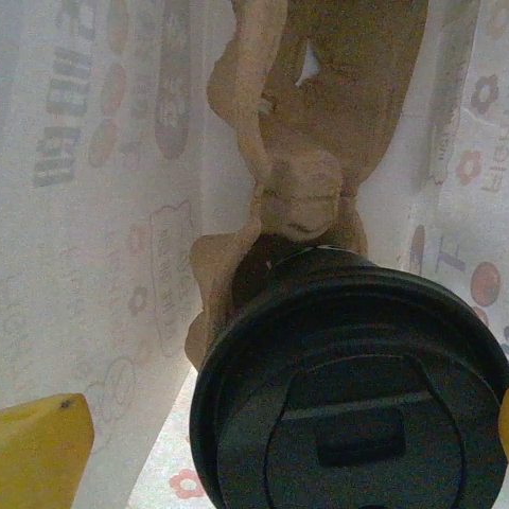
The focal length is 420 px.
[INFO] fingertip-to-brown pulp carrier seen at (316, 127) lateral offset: 1 cm right
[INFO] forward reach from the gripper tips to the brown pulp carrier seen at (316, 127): 14 cm
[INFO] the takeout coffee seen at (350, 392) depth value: 9 cm
